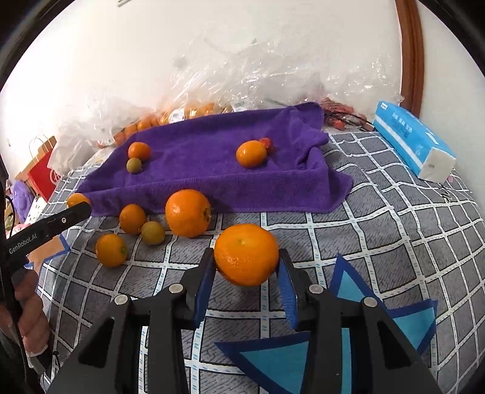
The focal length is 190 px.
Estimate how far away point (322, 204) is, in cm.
16.2
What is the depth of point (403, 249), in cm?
11.2
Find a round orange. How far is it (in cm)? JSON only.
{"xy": [246, 255], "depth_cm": 9.9}
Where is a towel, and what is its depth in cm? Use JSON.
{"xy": [192, 152], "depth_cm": 28.0}
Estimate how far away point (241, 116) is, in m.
0.308
